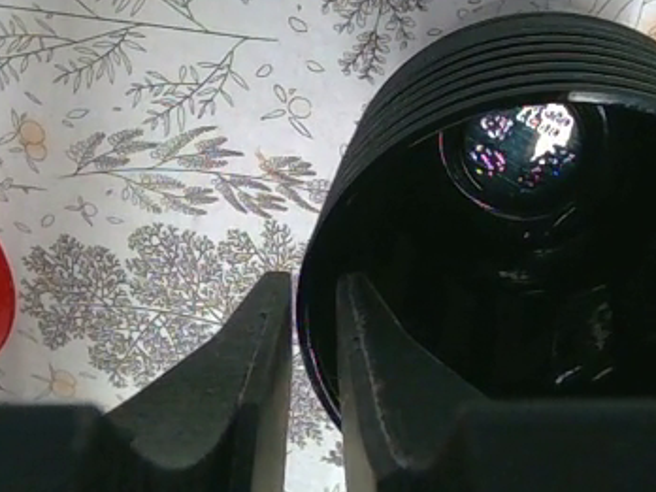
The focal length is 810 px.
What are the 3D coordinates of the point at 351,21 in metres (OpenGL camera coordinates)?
(0.008, 0.075, -0.265)

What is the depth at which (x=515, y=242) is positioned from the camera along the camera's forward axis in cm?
22.2

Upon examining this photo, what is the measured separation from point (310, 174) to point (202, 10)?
69mm

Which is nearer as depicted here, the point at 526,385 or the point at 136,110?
the point at 526,385

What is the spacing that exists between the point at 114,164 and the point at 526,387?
0.617 ft

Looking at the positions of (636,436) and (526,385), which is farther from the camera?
(526,385)

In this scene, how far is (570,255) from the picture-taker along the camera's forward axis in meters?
0.214

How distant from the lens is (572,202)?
0.733 feet

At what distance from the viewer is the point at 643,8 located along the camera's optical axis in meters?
0.246

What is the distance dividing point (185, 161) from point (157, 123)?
17 mm

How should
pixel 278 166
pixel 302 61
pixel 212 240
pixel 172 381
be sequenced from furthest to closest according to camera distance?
pixel 212 240
pixel 278 166
pixel 302 61
pixel 172 381

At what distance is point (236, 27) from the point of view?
27.3 centimetres

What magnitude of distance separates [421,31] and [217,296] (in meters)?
0.134

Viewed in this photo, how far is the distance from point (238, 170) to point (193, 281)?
2.12 inches

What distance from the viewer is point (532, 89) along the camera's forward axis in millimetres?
128

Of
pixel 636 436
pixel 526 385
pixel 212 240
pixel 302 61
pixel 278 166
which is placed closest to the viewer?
pixel 636 436

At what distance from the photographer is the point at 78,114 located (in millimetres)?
300

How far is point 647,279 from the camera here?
0.193 metres

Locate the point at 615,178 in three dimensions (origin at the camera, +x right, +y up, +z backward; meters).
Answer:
(0.078, 0.019, -0.218)

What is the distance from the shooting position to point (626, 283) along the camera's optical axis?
0.648 feet

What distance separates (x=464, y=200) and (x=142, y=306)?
16.1cm

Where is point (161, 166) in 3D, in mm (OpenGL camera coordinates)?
(-63, 30, -304)

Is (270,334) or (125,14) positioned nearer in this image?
(270,334)
